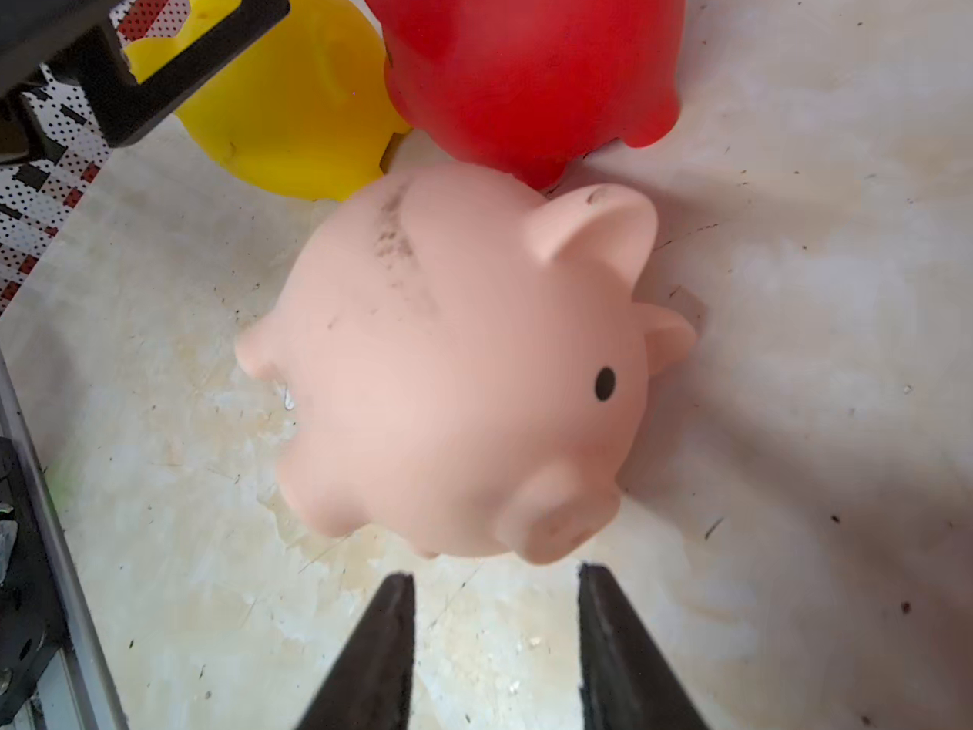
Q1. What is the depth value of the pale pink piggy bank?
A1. 11.1 centimeters.

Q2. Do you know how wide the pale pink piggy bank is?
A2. 11.2 centimeters.

